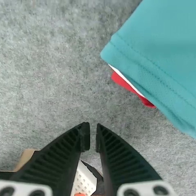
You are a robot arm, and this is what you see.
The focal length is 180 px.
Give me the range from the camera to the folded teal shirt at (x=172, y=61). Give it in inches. 4.7in.
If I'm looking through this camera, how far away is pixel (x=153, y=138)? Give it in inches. 9.1in.
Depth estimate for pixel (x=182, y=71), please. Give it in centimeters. 12.0cm.
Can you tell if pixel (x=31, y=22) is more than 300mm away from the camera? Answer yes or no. No.
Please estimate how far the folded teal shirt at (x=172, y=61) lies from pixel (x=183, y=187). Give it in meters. 0.242m.
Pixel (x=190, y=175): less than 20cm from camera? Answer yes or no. No.
